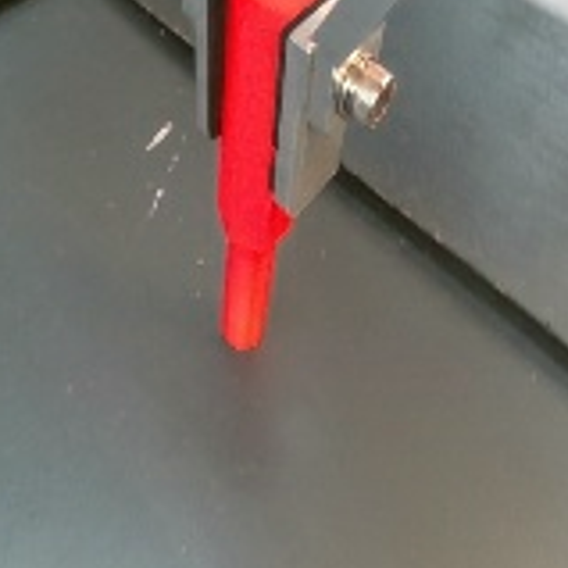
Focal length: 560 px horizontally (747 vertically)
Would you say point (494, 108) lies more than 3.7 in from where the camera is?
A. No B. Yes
B
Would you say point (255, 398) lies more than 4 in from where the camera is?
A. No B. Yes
B
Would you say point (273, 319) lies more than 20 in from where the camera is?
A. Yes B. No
B
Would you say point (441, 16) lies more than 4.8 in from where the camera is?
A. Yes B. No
A
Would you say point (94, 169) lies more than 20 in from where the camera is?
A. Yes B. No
B
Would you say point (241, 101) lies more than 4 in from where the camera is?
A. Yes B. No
A
